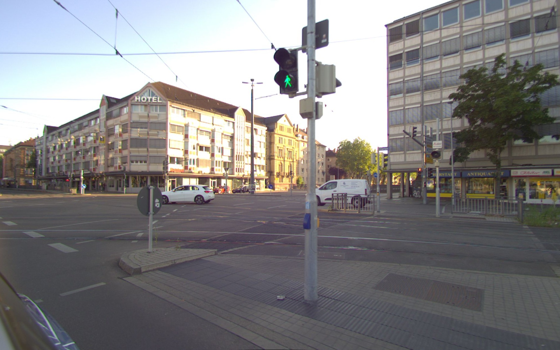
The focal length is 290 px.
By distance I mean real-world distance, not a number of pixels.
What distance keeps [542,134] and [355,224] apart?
24.1 metres

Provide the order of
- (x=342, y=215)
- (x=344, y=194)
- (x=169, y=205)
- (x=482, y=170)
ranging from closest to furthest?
(x=342, y=215)
(x=344, y=194)
(x=169, y=205)
(x=482, y=170)

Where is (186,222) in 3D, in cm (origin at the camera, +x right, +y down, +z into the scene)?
(-347, 183, 1135)

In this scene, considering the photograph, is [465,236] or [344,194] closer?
[465,236]

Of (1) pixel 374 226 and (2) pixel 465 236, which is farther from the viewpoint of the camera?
(1) pixel 374 226

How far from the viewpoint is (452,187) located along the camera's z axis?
96.5ft

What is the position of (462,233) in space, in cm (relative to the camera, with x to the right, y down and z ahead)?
(600, 185, 935)

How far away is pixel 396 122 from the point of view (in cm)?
3247

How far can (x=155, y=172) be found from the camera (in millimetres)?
52660

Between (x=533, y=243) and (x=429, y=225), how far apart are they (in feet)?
12.1

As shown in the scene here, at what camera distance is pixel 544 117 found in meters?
19.7

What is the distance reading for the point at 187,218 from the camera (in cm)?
1268

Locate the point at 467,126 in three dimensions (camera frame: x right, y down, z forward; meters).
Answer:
(18.52, -4.47, 28.14)

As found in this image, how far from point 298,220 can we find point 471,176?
864 inches

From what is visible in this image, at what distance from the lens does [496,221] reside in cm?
1218

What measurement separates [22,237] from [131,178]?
4887 centimetres

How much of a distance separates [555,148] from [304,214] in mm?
23903

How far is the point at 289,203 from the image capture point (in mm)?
25215

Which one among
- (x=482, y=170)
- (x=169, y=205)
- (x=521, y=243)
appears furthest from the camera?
(x=482, y=170)

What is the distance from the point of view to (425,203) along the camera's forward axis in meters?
27.5

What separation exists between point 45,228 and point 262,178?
64.8m

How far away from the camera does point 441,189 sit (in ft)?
110

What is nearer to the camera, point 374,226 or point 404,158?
point 374,226
